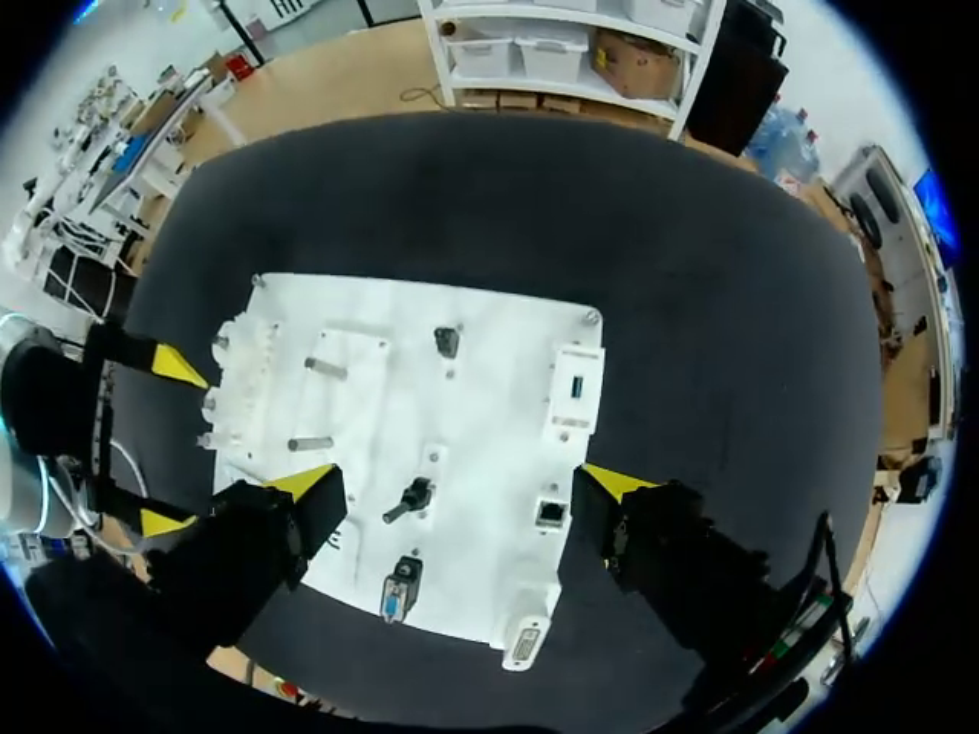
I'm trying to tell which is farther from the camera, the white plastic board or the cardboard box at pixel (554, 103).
the cardboard box
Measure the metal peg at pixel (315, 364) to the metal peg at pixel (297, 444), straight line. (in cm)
5cm
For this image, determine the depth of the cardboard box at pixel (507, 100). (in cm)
112cm
